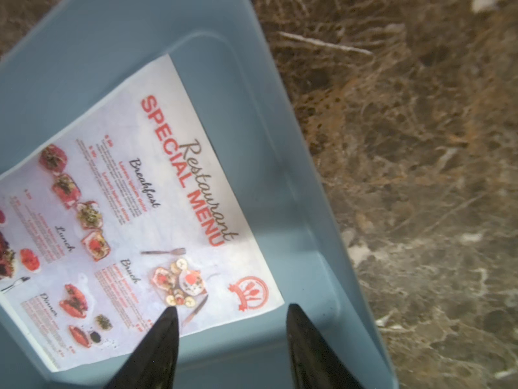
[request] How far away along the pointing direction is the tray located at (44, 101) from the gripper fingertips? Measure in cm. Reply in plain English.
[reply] The gripper's remaining advance to be level with the tray located at (44, 101) is 6.3 centimeters.
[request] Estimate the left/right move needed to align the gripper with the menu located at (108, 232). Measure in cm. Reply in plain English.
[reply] Measured sideways from the fingers, the position of the menu located at (108, 232) is 7.7 centimeters to the left.
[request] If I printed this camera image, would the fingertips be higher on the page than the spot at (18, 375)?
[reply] Yes.
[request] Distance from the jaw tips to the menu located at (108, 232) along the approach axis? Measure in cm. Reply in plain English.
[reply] The axial distance from the jaws to the menu located at (108, 232) is 4.7 centimeters.
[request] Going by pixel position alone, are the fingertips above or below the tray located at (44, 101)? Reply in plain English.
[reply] The fingertips appear below the tray located at (44, 101) in the photo.
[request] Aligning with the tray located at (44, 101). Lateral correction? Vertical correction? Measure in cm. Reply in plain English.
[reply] For a straight-on approach to the tray located at (44, 101), shift the end effector 10.3 centimeters to the left and 7.6 centimeters up.
